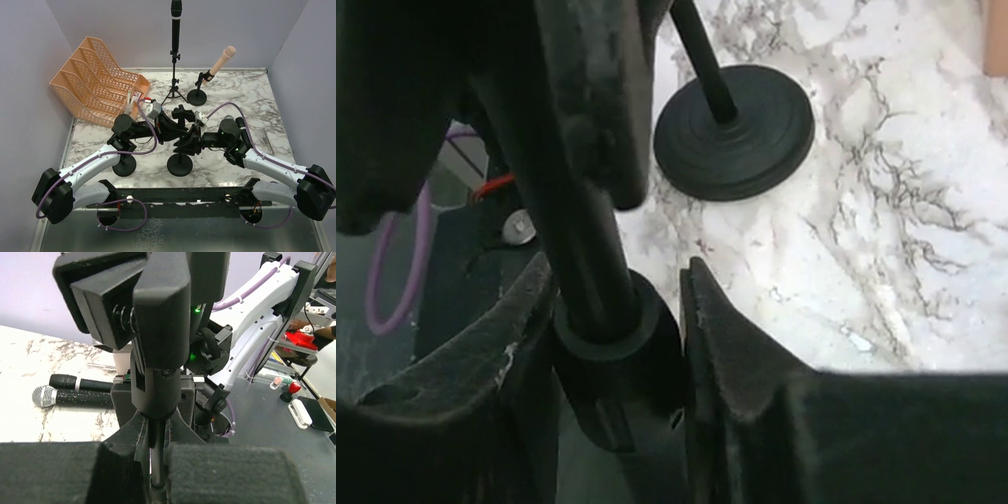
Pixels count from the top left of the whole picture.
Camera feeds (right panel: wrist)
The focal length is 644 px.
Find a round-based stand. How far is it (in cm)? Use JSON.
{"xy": [734, 131], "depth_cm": 42.8}
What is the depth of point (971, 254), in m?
0.347
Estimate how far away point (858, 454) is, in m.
0.031
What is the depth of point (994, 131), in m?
0.386
